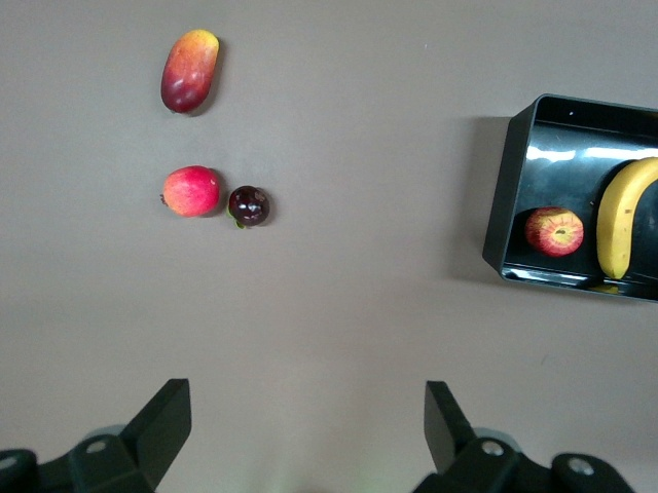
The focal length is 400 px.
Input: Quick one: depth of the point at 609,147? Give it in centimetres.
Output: Its depth is about 59.5 cm.
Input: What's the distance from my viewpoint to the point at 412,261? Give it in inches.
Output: 24.8 in from the camera.
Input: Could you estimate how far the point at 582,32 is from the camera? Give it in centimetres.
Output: I'd estimate 57.2 cm.
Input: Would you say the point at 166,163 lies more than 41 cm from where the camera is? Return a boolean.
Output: true
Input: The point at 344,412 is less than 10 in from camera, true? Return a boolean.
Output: false
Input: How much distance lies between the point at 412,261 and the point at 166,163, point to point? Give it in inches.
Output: Straight line: 16.4 in.
